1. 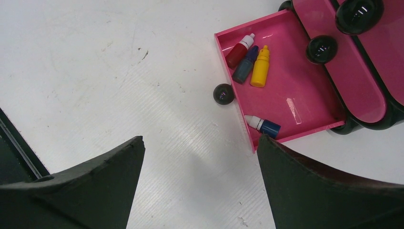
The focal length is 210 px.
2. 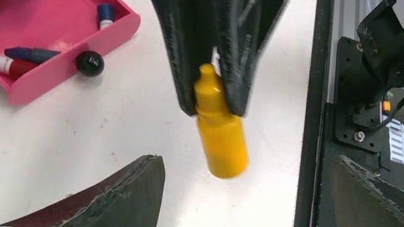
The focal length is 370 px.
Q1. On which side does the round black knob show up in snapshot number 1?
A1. right

